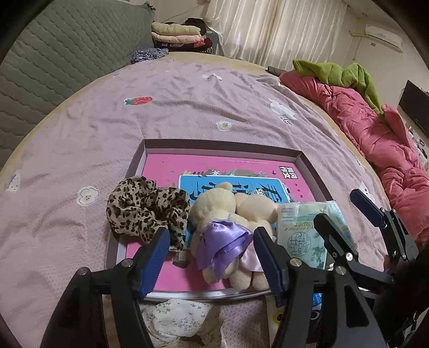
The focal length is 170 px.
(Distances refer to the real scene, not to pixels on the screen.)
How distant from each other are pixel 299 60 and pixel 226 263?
1081mm

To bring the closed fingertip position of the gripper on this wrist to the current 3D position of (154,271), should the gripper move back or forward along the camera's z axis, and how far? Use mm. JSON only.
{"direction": "back", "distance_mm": 49}

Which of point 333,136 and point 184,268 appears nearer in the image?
point 184,268

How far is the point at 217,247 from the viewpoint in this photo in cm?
12.4

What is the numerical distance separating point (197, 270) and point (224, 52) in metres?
2.85

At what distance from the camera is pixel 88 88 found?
0.42m

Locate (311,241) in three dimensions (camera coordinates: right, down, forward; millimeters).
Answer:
(99, 55, 138)

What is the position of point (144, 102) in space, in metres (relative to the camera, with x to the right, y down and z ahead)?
(-0.181, -0.226, 0.367)

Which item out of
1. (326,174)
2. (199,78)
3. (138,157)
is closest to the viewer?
(138,157)

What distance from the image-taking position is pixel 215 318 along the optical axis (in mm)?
105

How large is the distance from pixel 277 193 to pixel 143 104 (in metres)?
0.37

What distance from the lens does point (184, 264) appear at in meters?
0.16

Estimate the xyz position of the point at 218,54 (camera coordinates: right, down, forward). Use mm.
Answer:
(102, -2089, 1963)

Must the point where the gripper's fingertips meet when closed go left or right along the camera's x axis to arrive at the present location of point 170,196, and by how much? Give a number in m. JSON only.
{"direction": "left", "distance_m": 0.043}

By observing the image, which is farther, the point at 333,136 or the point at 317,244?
the point at 333,136

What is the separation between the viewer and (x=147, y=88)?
1.373ft

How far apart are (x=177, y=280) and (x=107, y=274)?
0.328ft

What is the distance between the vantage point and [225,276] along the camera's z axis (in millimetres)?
119

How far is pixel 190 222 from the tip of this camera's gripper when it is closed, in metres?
0.06

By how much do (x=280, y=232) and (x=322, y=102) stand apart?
3.125 ft

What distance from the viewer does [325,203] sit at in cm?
14.3

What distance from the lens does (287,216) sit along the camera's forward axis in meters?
0.15

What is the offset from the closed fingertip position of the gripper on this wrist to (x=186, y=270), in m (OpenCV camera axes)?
(-0.027, 0.053, 0.027)

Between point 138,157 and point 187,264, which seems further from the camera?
point 138,157

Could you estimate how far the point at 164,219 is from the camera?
0.17 meters

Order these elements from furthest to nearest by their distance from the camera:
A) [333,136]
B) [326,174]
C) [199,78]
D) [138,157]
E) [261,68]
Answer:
[261,68] > [199,78] > [333,136] > [326,174] > [138,157]

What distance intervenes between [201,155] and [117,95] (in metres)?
0.36
